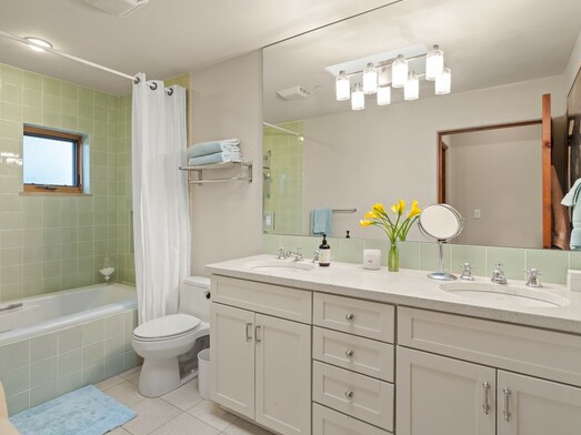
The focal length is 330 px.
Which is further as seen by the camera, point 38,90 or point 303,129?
point 38,90

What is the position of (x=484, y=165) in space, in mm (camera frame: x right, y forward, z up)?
(961, 1724, 259)

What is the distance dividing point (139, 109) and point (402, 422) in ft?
8.11

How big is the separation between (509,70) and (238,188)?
5.77 feet

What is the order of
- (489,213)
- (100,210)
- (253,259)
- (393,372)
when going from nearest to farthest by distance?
(393,372), (489,213), (253,259), (100,210)

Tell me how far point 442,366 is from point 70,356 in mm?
2206

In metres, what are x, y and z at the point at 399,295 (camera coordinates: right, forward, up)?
(0.42, 1.35, -0.31)

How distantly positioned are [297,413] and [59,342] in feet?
5.22

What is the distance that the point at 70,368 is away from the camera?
2.10m

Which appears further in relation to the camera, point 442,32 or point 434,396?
point 442,32

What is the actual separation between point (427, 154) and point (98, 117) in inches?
120

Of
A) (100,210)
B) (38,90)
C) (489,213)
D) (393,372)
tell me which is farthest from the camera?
(100,210)

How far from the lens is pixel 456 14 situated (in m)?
1.75

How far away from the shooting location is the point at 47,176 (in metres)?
2.85

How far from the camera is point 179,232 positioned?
2623 millimetres

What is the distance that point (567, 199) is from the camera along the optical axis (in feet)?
4.91

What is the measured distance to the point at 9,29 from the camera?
1997 mm

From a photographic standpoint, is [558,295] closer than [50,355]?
Yes

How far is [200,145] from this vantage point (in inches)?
96.3

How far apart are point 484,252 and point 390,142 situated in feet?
2.48

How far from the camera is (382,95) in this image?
1.97m

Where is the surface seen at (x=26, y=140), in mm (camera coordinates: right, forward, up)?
(-2299, 2705, 671)

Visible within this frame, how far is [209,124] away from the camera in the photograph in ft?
8.64
